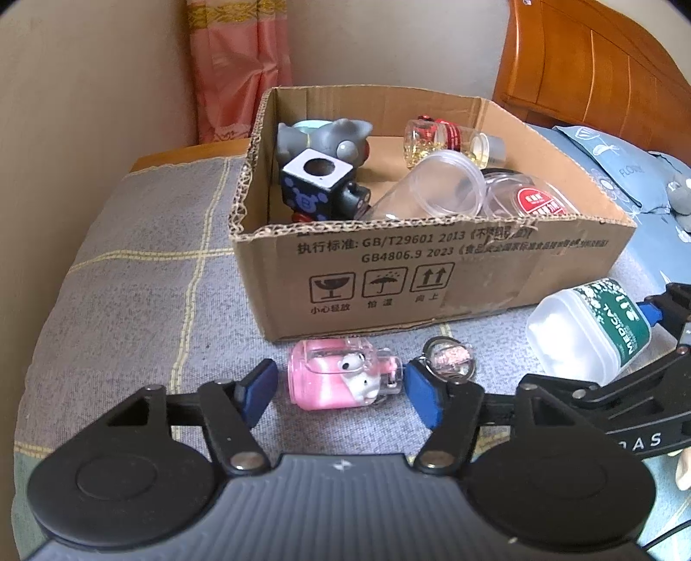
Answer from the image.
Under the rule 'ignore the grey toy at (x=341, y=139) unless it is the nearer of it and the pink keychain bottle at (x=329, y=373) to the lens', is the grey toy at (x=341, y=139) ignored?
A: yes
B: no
A
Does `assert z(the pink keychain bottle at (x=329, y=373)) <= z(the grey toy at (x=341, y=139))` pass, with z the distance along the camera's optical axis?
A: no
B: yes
B
